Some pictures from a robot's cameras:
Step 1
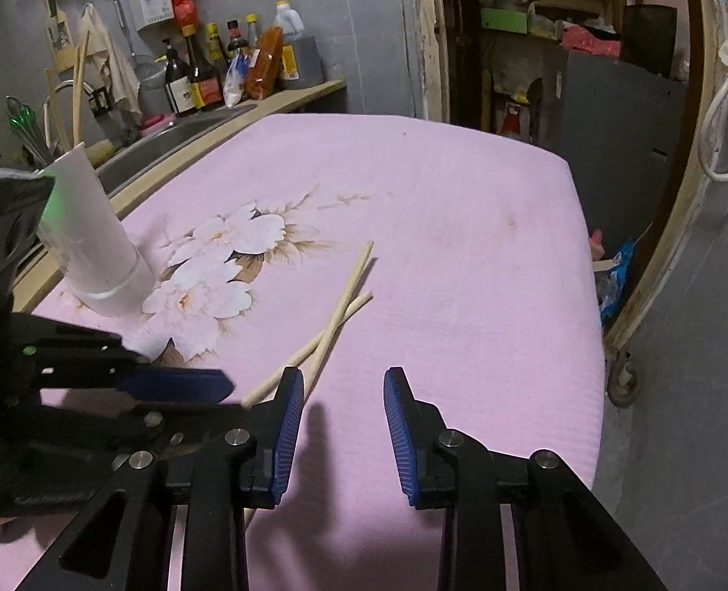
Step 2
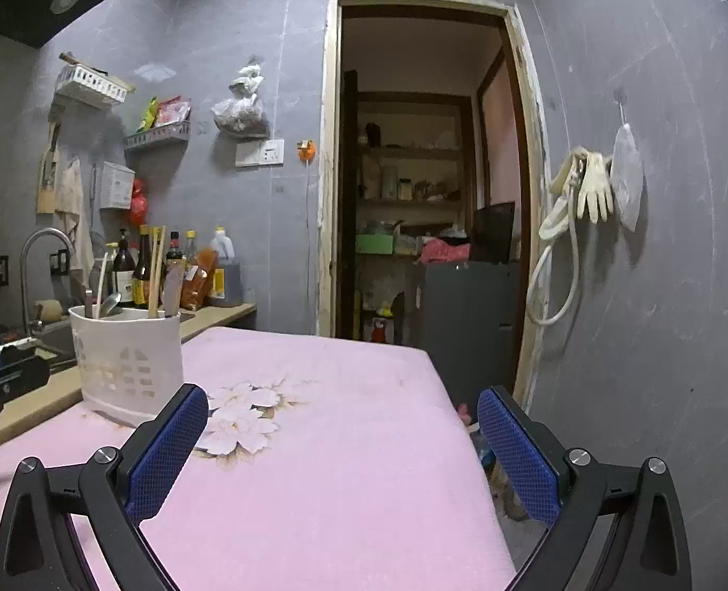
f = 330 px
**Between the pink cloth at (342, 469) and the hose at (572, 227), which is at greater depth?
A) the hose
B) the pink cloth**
A)

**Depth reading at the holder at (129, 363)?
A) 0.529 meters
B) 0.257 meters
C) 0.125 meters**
B)

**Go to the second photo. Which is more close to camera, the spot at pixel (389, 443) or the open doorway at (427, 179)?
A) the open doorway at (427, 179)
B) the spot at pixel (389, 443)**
B)

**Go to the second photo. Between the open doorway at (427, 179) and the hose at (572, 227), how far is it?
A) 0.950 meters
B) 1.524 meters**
B)

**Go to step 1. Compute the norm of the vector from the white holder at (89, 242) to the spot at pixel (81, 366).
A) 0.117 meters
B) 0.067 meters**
A)

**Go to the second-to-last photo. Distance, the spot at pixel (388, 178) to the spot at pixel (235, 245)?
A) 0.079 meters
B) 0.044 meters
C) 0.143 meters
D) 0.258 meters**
C)

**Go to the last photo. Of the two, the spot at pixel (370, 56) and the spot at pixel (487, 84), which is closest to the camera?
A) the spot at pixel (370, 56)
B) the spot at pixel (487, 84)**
B)

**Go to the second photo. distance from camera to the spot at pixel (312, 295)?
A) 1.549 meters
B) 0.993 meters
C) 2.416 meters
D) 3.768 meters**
B)

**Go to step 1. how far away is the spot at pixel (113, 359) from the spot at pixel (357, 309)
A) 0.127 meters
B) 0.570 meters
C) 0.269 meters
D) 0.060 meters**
A)

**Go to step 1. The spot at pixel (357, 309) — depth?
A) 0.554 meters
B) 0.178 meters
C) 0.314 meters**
B)

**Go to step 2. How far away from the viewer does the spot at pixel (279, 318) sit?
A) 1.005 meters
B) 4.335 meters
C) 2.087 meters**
A)

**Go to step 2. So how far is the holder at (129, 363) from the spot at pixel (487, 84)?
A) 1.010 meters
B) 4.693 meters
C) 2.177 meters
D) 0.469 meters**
C)

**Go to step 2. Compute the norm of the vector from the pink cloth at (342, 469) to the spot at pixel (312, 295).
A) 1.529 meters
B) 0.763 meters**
B)

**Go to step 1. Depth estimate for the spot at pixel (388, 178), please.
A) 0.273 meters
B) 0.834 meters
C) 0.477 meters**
A)

